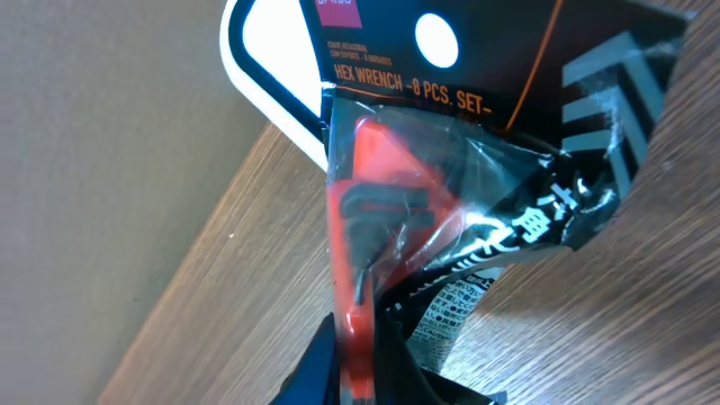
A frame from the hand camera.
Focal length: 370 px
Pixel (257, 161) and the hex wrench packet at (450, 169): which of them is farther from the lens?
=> pixel (257, 161)
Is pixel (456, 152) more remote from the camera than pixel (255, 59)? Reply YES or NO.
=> NO
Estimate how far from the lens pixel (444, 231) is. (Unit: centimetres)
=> 7.6 cm
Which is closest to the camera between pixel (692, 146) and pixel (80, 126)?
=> pixel (692, 146)
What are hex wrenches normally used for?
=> They are used to tighten or loosen screws and bolts with hexagonal sockets.
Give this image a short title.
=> Packaged tool set at the gripper
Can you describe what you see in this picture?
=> A clear and black plastic packet with a red item inside is at my gripper's dark fingers, above a brown wood-grain surface beside a plain greyish area.
